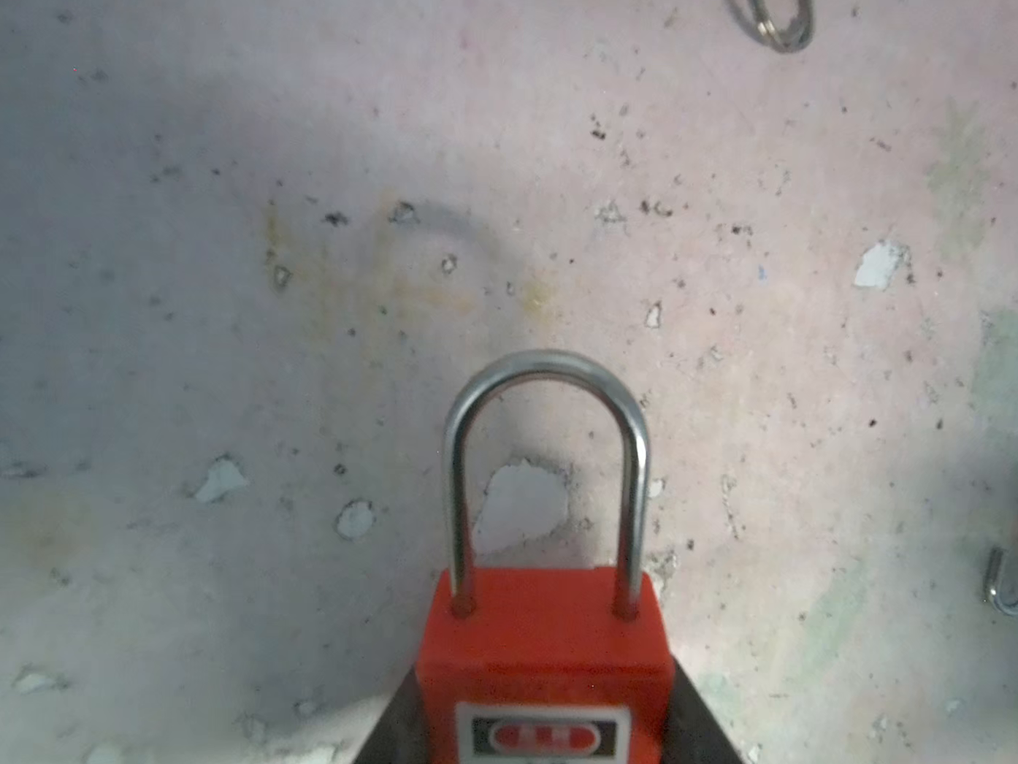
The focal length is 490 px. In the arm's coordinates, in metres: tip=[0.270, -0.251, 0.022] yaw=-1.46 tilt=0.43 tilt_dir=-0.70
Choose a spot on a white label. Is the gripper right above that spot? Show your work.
White label: pixel (522, 745)
Spot straight below the gripper: (535, 677)
Offset right in the image ≈ -0.008 m
Offset up in the image ≈ 0.007 m, after correcting for the viewing angle (in raw pixels, the point is below the landing spot)
Image right, in the arm's axes = (cos(yaw), sin(yaw)) = (cos(-1.46), sin(-1.46)) = (0.111, -0.994)
Image up, in the arm's axes = (-sin(yaw), cos(yaw)) = (0.994, 0.111)
Move = offset right × image right + offset up × image up = -0.008 × (0.111, -0.994) + 0.007 × (0.994, 0.111) = (0.006, 0.009) m
New position = tip + move = (0.270, -0.251) + (0.006, 0.009) = (0.276, -0.242) m
Distance to move = √(0.006² + 0.009²) = 0.011 m
Lined up (within 0.02 m)? 0.011 < 0.02, so yes
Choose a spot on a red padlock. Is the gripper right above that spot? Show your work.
Red padlock: pixel (546, 666)
Spot straight below the gripper: (535, 677)
Offset right in the image ≈ -0.006 m, after correcting for the viewing angle (in raw pixels, the point is right of the landing spot)
Offset up in the image ≈ 0.020 m
Image right, in the arm's axes = (cos(yaw), sin(yaw)) = (cos(-1.46), sin(-1.46)) = (0.111, -0.994)
Image up, in the arm's axes = (-sin(yaw), cos(yaw)) = (0.994, 0.111)
Move = offset right × image right + offset up × image up = -0.006 × (0.111, -0.994) + 0.020 × (0.994, 0.111) = (0.019, 0.008) m
New position = tip + move = (0.270, -0.251) + (0.019, 0.008) = (0.289, -0.243) m
Distance to move = √(0.019² + 0.008²) = 0.021 m
Lined up (within 0.02 m)? 0.021 ≥ 0.02, so no
